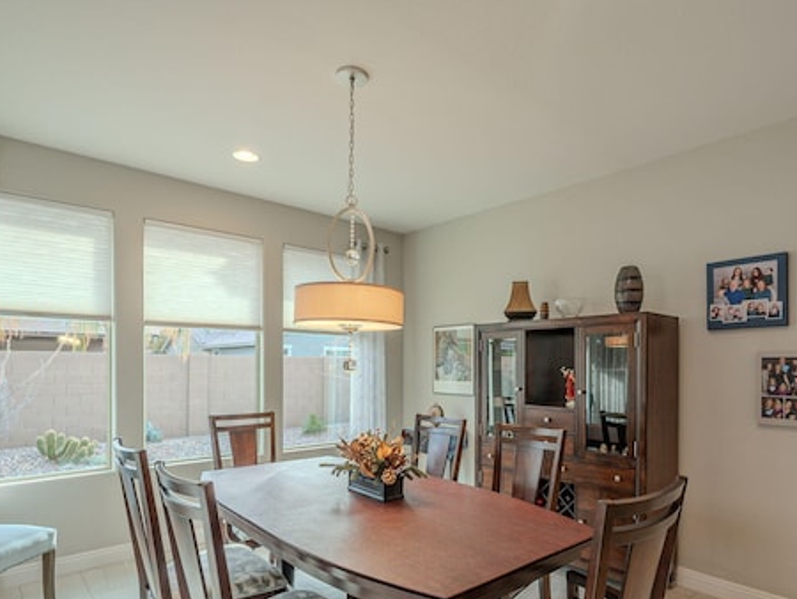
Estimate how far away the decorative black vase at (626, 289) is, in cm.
316.1
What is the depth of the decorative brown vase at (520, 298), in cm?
378.1
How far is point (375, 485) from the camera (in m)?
2.326
